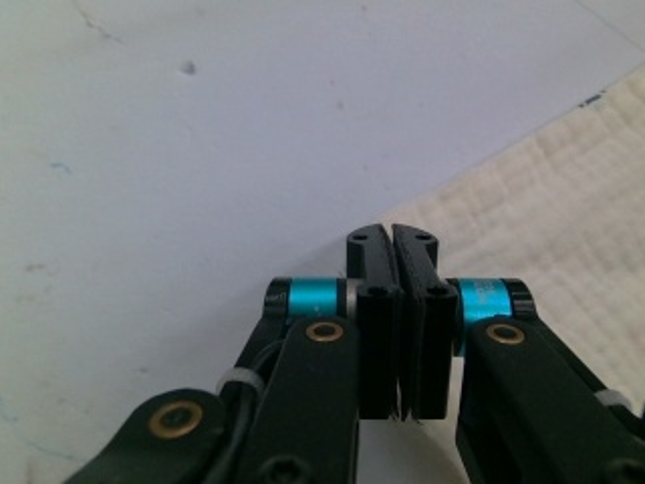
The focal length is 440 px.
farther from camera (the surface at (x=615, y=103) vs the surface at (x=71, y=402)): The surface at (x=615, y=103).
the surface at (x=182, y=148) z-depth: 0.152 m.
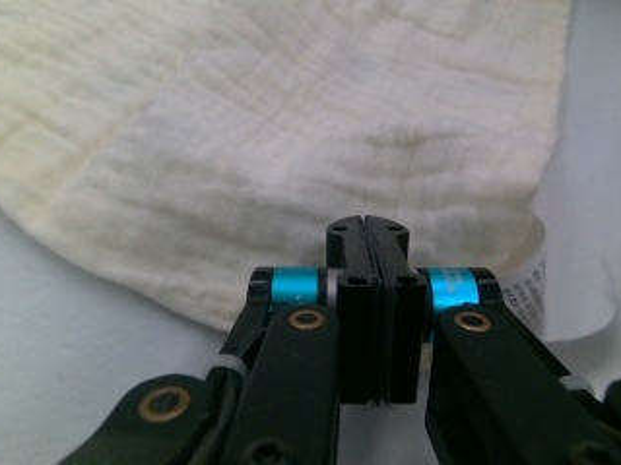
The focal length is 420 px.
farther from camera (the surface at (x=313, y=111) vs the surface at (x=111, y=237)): The surface at (x=313, y=111).
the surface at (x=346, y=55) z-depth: 0.169 m.
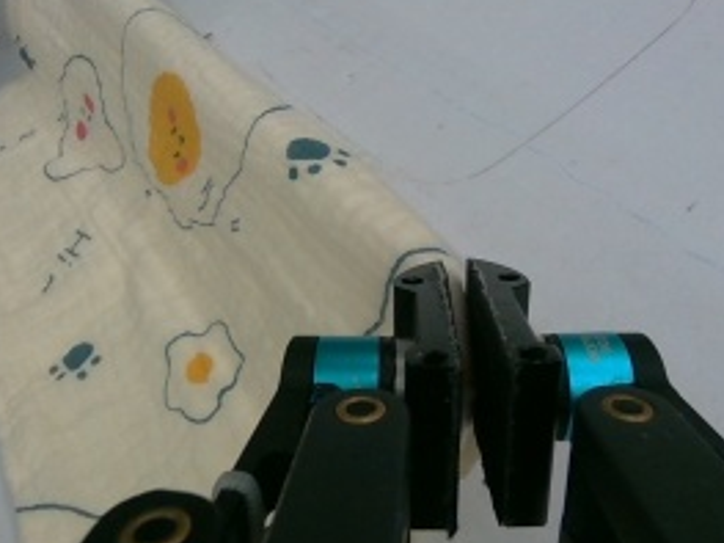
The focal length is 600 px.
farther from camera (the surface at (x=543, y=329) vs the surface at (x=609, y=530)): The surface at (x=543, y=329).
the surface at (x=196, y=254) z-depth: 0.196 m.
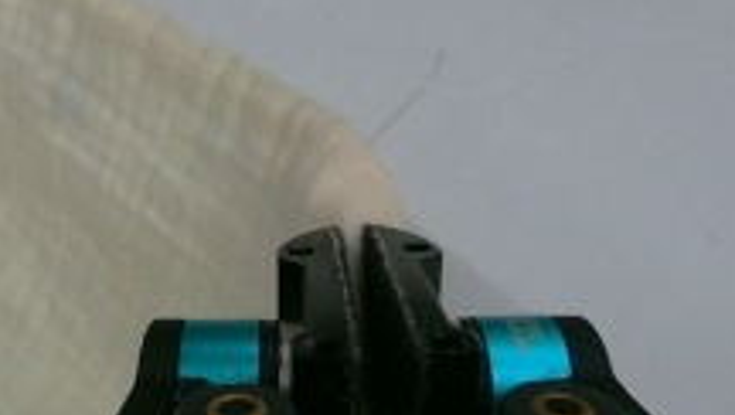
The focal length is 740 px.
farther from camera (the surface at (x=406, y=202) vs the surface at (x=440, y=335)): The surface at (x=406, y=202).
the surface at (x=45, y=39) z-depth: 0.206 m.
